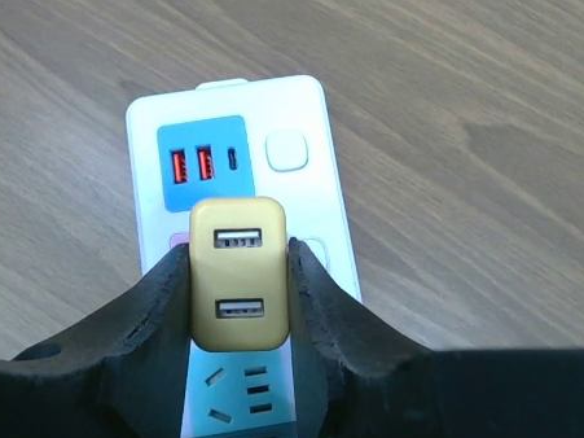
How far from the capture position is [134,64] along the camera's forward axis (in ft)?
0.739

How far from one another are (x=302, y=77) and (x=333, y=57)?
0.042 m

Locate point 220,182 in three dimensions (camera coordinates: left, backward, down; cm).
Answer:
(2.7, -19.0, -1.4)

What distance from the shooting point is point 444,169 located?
231 mm

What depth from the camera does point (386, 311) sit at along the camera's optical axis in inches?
8.67

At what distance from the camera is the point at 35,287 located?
20.9cm

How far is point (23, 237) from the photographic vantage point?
0.211m

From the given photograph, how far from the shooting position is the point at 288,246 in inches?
5.47

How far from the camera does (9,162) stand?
21.5 cm

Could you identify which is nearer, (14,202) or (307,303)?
(307,303)

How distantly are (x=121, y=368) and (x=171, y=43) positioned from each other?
0.193 m

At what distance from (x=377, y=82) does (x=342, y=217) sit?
0.253ft

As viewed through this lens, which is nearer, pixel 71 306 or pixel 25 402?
pixel 25 402

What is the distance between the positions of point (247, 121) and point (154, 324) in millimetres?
121

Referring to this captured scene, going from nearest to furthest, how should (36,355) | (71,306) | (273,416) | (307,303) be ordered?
(36,355) → (307,303) → (273,416) → (71,306)

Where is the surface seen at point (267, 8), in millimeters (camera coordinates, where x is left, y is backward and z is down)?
(12, -234, -99)

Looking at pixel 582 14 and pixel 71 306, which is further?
pixel 582 14

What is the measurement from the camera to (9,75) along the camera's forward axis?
22.0 centimetres

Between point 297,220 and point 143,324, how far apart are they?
4.25 inches

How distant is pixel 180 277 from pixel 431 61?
6.86 inches

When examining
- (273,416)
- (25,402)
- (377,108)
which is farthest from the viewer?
(377,108)

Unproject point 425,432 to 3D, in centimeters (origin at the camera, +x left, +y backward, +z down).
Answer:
(-0.8, -3.3, 1.3)

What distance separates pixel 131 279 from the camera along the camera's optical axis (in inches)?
8.38
